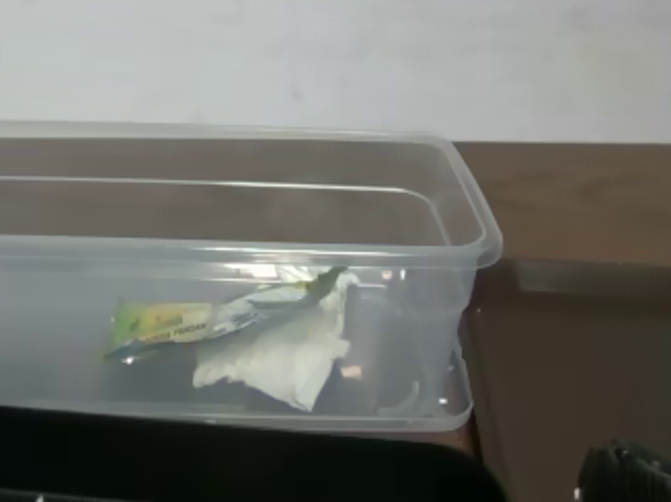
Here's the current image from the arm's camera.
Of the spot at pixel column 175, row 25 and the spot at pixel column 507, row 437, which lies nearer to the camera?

spot at pixel column 507, row 437

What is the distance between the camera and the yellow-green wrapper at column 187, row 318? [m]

0.282

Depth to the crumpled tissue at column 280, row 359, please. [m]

0.301

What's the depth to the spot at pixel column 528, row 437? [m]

0.322

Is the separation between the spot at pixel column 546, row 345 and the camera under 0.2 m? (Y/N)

N.

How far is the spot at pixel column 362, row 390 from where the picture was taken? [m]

0.312

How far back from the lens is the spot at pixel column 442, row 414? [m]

0.325

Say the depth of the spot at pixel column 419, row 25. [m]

0.572

